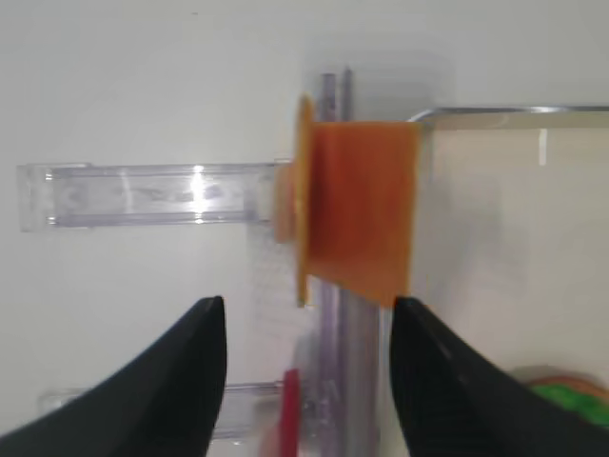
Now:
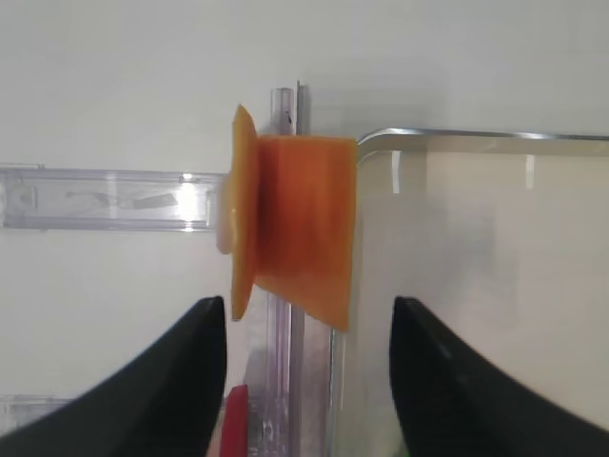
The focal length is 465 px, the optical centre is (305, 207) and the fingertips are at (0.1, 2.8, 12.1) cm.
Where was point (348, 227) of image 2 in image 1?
[409, 210]
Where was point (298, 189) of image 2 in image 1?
[354, 175]
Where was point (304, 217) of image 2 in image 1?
[360, 202]
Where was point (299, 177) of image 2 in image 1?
[355, 163]
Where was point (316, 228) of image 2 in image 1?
[372, 212]
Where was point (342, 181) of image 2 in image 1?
[403, 165]
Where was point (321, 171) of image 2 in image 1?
[380, 156]
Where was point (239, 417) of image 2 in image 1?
[291, 400]
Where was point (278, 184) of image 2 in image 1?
[333, 170]
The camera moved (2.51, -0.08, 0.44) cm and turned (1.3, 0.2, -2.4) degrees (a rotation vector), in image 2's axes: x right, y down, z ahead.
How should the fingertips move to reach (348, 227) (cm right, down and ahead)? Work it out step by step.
In image 1: (409, 210)
Lens distortion: small
Corrected for the turn = (409, 210) rotated by (-1.3, -0.2, 2.4) degrees = (407, 225)
Parallax in x = 407 − 348 = 59 px
Pixels from centre = 407 − 305 = 102 px
Depth = (focal length × move right − pixels from centre × move ahead) / parallax = (465 × 2.51 − 102 × 0.44) / 59 = (1167.15 − 44.88) / 59 = 1122.27 / 59 = 19.0 cm
Right of the camera = (x − centre x) × depth / focal length = (348 − 305) × 19.0 / 465 = 1.8 cm
Down from the camera = (y − centre y) × depth / focal length = (227 − 207) × 19.0 / 465 = 0.8 cm
Offset = (right, down, depth) − fingertips = (1.8, 0.8, 19.0) − (0.1, 2.8, 12.1) = (1.7, -2.0, 6.9) cm
If I closed now, would that point be between the fingertips? no
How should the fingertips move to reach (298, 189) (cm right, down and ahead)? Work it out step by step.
In image 1: (354, 175)
Lens distortion: small
Corrected for the turn = (354, 175) rotated by (-1.3, -0.2, 2.4) degrees = (353, 188)
Parallax in x = 353 − 298 = 55 px
Pixels from centre = 353 − 305 = 48 px
Depth = (focal length × move right − pixels from centre × move ahead) / parallax = (465 × 2.51 − 48 × 0.44) / 55 = (1167.15 − 21.12) / 55 = 1146.03 / 55 = 20.8 cm
Right of the camera = (x − centre x) × depth / focal length = (298 − 305) × 20.8 / 465 = -0.3 cm
Down from the camera = (y − centre y) × depth / focal length = (189 − 207) × 20.8 / 465 = -0.8 cm
Offset = (right, down, depth) − fingertips = (-0.3, -0.8, 20.8) − (0.1, 2.8, 12.1) = (-0.4, -3.6, 8.7) cm
If I closed now, would that point be between the fingertips? no
